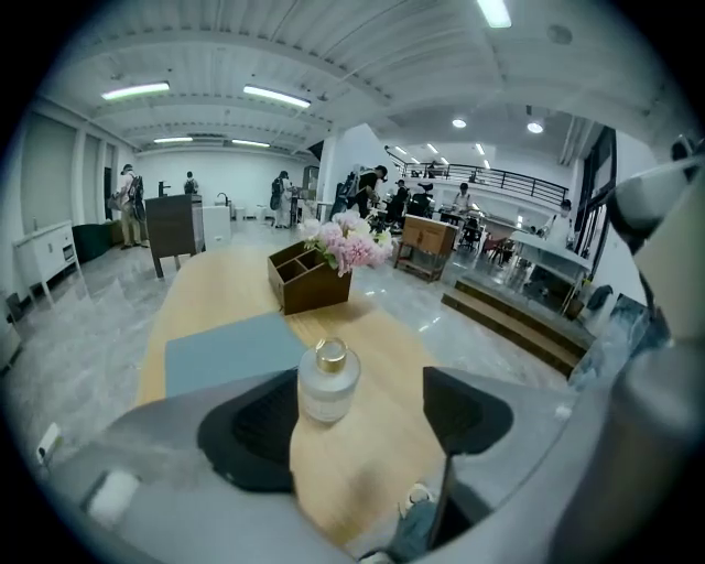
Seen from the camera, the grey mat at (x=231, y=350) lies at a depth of 220 mm.
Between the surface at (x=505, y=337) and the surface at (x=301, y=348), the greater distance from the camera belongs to the surface at (x=505, y=337).
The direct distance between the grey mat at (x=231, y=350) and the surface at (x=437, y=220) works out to 2152 mm.
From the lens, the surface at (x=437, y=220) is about 1796 mm away.
